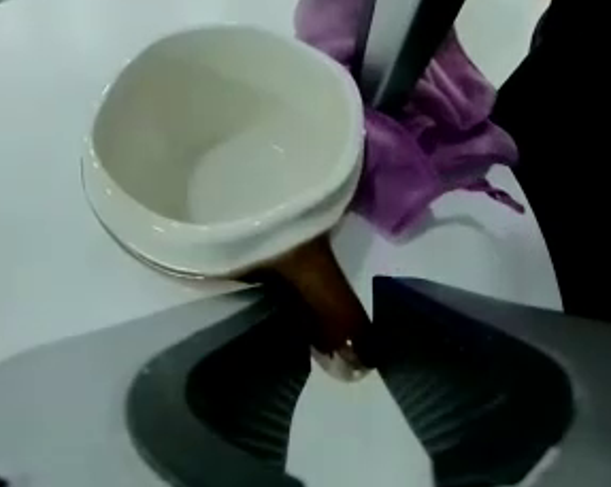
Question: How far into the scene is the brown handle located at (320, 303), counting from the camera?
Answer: Around 10.1 cm.

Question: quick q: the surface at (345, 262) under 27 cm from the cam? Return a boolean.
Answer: true

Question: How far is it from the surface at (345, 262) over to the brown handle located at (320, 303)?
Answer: 6.9 cm or so.

